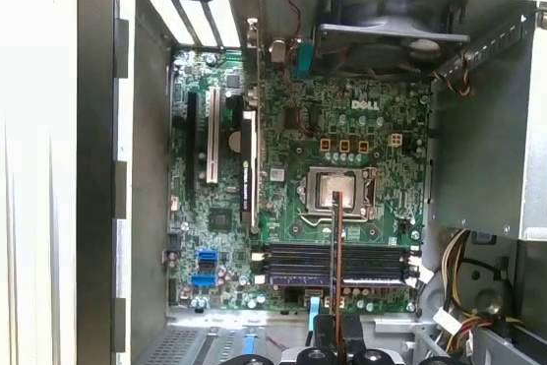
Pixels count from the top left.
The motherboard at (253, 180) is approximately 25 cm in width.
In this image, the depth of the motherboard at (253, 180) is roughly 30 cm.
